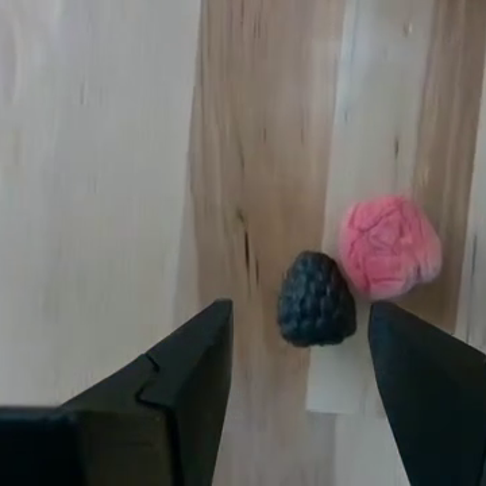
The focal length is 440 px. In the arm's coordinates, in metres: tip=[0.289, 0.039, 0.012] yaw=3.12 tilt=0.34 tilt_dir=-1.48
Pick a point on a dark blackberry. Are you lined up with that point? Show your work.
Dark blackberry: pixel (316, 301)
Going straight down, the gripper lands at: (309, 316)
Gap right in the picture ≈ 0.002 m
Gap up in the picture ≈ 0.004 m
Picture right, in the arm's axes = (cos(yaw), sin(yaw)) = (cos(3.12), sin(3.12)) = (-1.000, 0.022)
Picture up, in the arm's axes = (-sin(yaw), cos(yaw)) = (-0.022, -1.000)
Move = gap right · picture right + gap up · picture up = 0.002 · (-1.000, 0.022) + 0.004 · (-0.022, -1.000) = (-0.002, -0.004) m
New position = tip + move = (0.289, 0.039) + (-0.002, -0.004) = (0.287, 0.035) m
Distance to move = √((-0.002)² + (-0.004)²) = 0.004 m
Lined up (within 0.02 m)? 0.004 < 0.02, so yes
